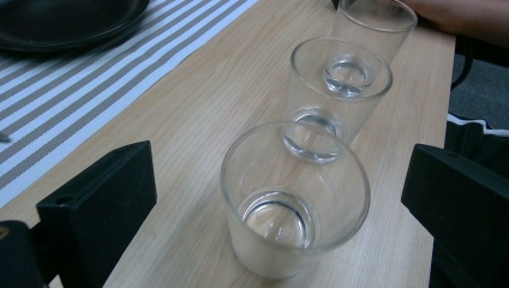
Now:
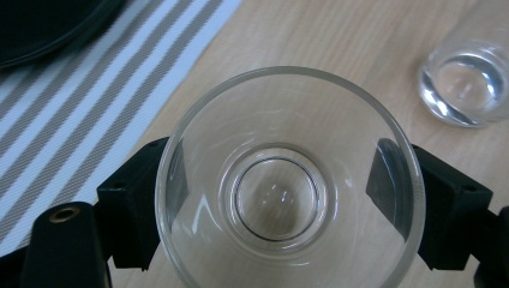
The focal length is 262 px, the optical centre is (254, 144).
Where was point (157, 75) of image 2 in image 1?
[152, 67]
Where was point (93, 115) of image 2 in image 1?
[101, 87]
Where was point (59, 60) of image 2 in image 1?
[81, 58]
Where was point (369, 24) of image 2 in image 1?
[291, 50]
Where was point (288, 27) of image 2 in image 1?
[241, 49]
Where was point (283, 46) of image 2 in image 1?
[238, 57]
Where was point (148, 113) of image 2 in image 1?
[143, 86]
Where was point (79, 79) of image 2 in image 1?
[94, 68]
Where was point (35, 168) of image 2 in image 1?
[49, 115]
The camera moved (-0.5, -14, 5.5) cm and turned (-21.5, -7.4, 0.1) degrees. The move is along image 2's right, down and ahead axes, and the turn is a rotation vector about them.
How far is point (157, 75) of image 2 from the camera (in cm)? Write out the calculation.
In image 1: (152, 67)
Lens distortion: small
With the camera's turn undone = (152, 67) rotated by (21.5, 7.4, -0.1) degrees = (173, -52)
Disparity in y = -52 − 75 = -127 px
Pixels from centre = -52 − 144 = -196 px
Depth = (focal length × move down − pixels from centre × move ahead) / disparity = (262 × (-14) − (-196) × 5.5) / (-127) = (-3668 − (-1078)) / (-127) = -2590 / (-127) = 20.4 cm
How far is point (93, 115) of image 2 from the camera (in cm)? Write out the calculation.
In image 1: (101, 87)
Lens distortion: small
With the camera's turn undone = (101, 87) rotated by (21.5, 7.4, -0.1) degrees = (123, -22)
Disparity in y = -22 − 115 = -137 px
Pixels from centre = -22 − 144 = -166 px
Depth = (focal length × move down − pixels from centre × move ahead) / disparity = (262 × (-14) − (-166) × 5.5) / (-137) = (-3668 − (-913)) / (-137) = -2755 / (-137) = 20.1 cm
